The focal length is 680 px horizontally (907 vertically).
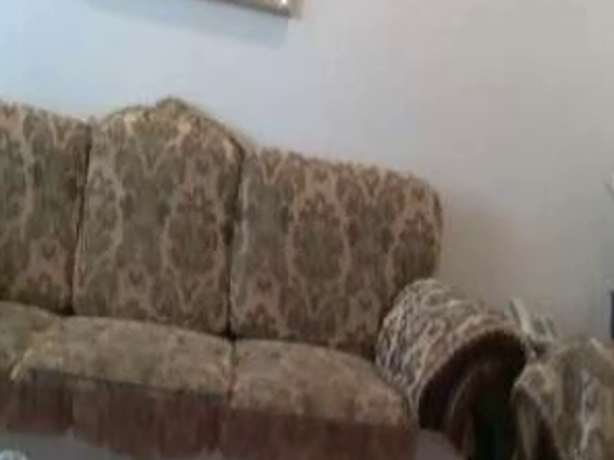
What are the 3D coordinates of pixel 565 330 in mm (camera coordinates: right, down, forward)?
(1071, 313, 2755)

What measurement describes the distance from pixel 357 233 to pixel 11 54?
1407mm

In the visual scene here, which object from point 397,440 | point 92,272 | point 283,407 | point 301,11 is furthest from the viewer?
point 301,11

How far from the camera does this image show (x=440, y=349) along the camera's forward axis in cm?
188.2

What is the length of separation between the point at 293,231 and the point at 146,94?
2.455ft

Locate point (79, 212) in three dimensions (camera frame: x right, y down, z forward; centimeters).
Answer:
(-79.3, -4.3, 239.1)

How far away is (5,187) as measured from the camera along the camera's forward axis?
7.646 ft

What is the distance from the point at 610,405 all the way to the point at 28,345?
5.100 feet

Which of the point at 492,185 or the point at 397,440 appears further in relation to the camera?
the point at 492,185

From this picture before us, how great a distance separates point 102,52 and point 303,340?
1.15 m

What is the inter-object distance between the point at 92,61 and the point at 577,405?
1983 millimetres

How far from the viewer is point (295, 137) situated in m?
2.73

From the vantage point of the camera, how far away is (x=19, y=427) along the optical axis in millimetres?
1161

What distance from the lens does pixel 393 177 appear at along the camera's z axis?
251.4cm

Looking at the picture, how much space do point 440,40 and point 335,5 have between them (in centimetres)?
44.5

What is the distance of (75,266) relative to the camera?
7.726 ft

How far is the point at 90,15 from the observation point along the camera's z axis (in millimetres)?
2650

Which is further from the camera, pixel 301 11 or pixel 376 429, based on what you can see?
pixel 301 11

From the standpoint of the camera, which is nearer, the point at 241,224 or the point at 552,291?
the point at 241,224

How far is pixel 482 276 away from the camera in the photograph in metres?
2.80

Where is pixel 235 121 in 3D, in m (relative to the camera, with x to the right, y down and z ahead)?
(-0.283, -0.320, 2.715)

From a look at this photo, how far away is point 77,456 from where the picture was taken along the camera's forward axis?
1.08m

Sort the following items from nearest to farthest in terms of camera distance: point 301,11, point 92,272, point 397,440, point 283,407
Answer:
point 397,440 → point 283,407 → point 92,272 → point 301,11
